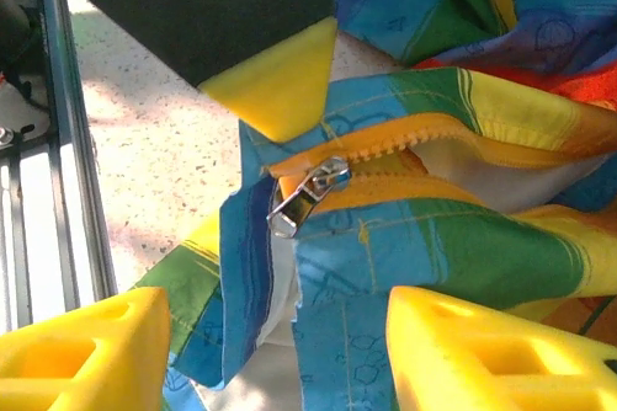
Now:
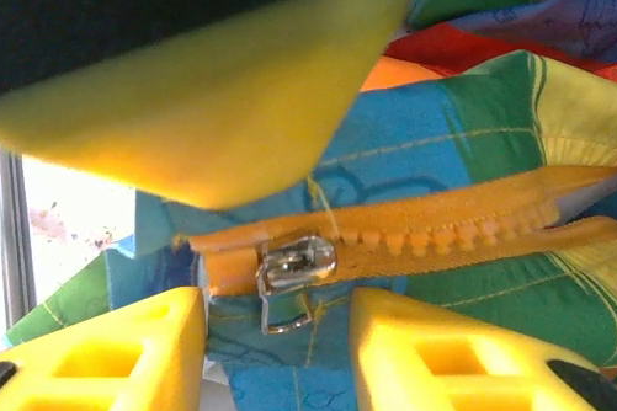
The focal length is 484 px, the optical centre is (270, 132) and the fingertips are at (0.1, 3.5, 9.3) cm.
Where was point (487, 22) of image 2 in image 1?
[461, 55]
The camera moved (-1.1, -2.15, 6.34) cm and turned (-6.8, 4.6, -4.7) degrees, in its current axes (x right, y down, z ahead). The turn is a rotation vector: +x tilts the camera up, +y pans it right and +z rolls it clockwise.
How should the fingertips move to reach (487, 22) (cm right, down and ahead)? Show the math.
Same point in image 1: (461, 55)
Lens distortion: small
Corrected for the turn = (461, 55) rotated by (6.8, -4.6, 4.7) degrees = (429, 12)
Disparity in x = 429 - 487 = -58 px
Pixels from centre = 429 - 270 = 159 px
Depth = (focal length * move right - pixels from centre * move ahead) / disparity = (484 * (-1.1) - 159 * 6.34) / (-58) = (-532.4 - 1008.06) / (-58) = -1540.46 / (-58) = 26.6 cm
Right of the camera = (x - centre x) * depth / focal length = (487 - 270) * 26.6 / 484 = 11.9 cm
Down from the camera = (y - centre y) * depth / focal length = (22 - 132) * 26.6 / 484 = -6.0 cm
Offset = (right, down, depth) - fingertips = (11.9, -6.0, 26.6) - (0.1, 3.5, 9.3) = (11.8, -9.5, 17.3) cm
Is that point where the fingertips would close? no
